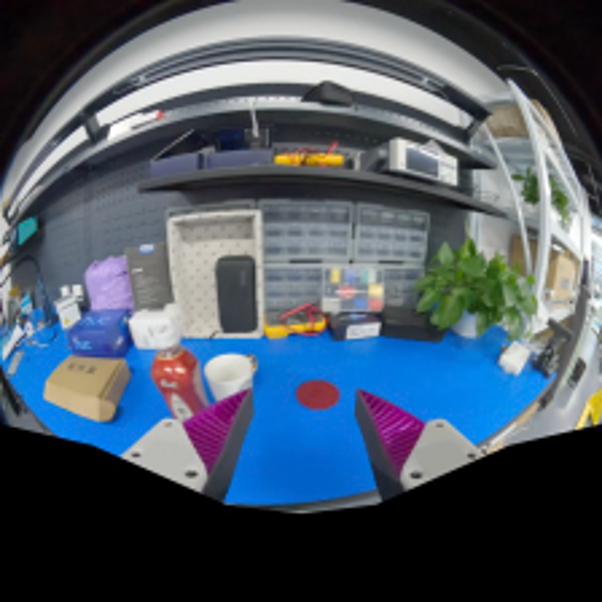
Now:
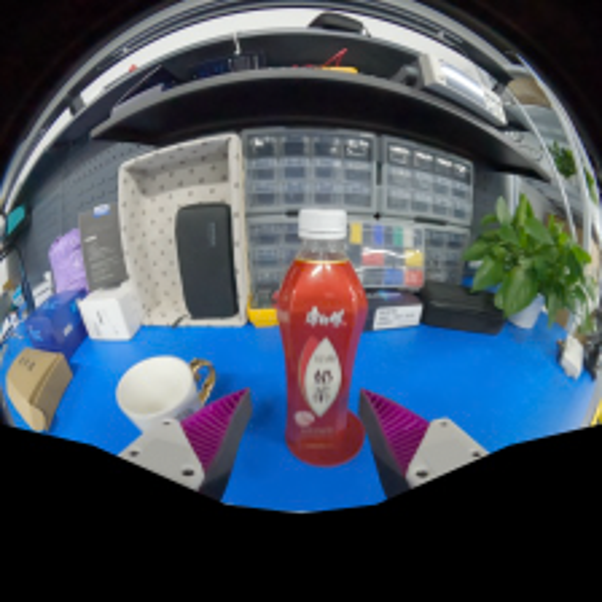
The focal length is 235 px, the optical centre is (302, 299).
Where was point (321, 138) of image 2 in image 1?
[314, 208]
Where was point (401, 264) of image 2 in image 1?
[366, 295]
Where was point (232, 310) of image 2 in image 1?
[252, 327]
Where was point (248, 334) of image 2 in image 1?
[264, 343]
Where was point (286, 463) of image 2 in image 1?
[297, 409]
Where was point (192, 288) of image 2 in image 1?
[226, 313]
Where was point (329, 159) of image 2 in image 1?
[319, 224]
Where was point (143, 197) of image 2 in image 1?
[184, 243]
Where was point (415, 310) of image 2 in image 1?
[375, 326]
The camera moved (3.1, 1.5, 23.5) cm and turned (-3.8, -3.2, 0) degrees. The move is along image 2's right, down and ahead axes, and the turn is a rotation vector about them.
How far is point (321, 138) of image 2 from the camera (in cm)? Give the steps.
In image 1: (314, 208)
Lens distortion: too large to triangulate
Depth ~ 38.6 cm
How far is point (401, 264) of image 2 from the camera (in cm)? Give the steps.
In image 1: (366, 295)
Lens distortion: too large to triangulate
Depth ~ 45.6 cm
